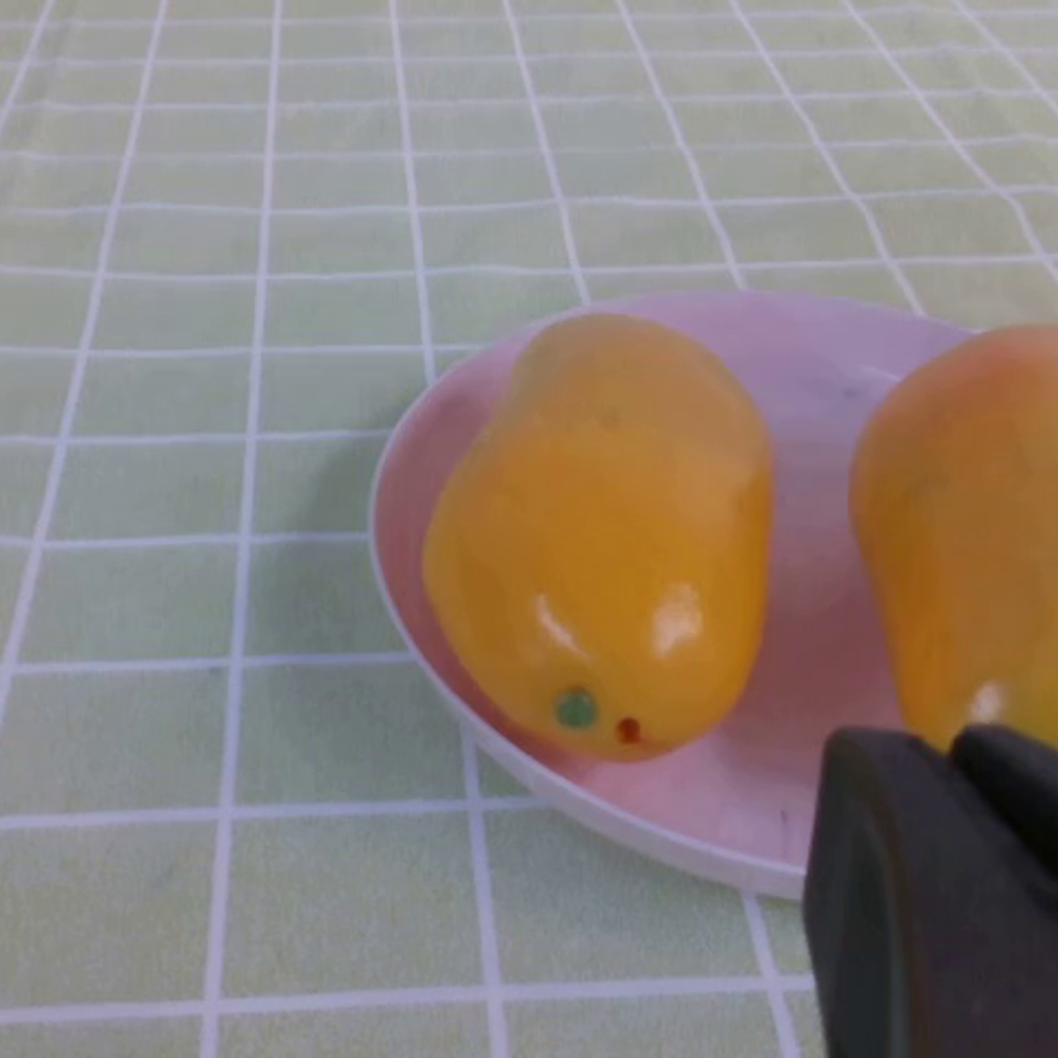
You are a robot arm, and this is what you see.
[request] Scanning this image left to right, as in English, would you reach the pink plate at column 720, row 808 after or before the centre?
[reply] after
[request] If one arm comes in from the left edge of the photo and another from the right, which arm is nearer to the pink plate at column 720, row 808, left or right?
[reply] right
